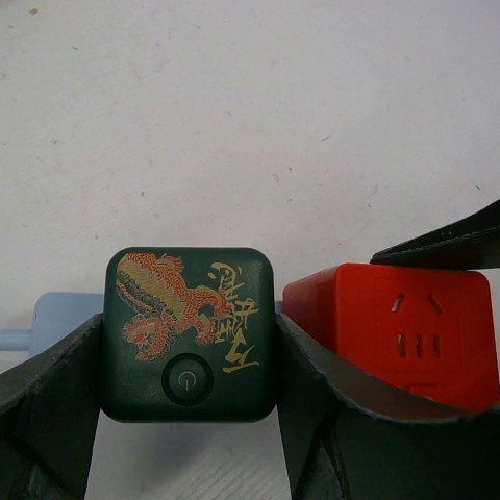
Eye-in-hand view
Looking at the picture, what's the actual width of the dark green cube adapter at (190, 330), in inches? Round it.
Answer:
2 inches
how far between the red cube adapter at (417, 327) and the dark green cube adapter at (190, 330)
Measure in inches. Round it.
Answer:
3 inches
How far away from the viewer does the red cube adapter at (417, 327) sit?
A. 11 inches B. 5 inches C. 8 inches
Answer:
B.
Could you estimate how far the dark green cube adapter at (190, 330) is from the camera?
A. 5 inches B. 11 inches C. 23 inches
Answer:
A.
